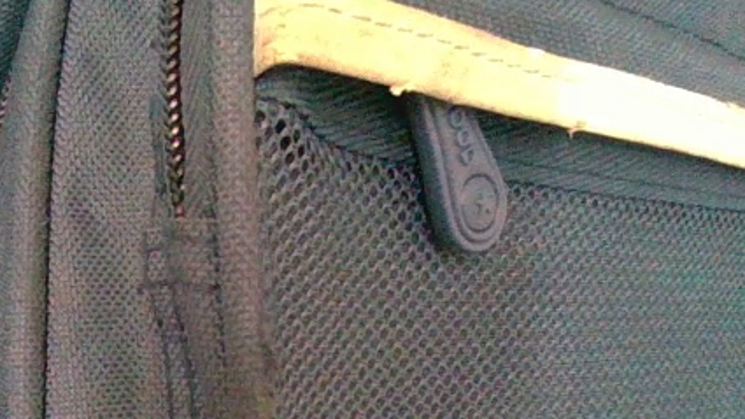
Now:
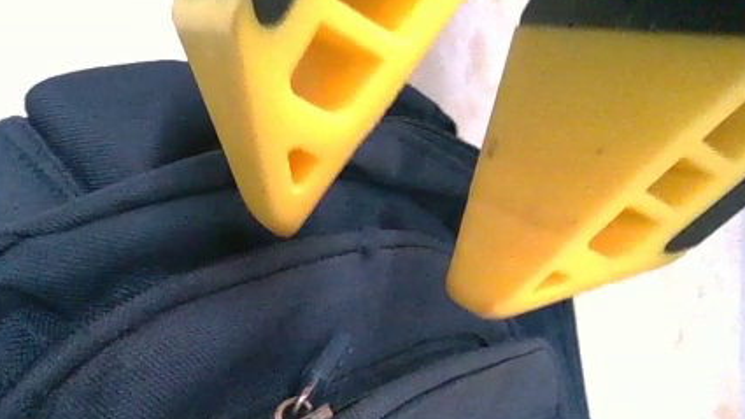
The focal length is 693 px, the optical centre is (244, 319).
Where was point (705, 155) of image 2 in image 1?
out of view
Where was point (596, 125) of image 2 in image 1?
out of view
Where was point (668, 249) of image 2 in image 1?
out of view
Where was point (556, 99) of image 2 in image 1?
out of view
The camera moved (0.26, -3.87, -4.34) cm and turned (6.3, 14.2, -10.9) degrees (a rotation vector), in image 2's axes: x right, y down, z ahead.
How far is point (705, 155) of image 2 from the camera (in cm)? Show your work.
In image 1: out of view, so can't triangulate
Depth ≈ 11.0 cm
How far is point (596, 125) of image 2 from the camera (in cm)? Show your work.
In image 1: out of view, so can't triangulate
Depth ≈ 12.2 cm
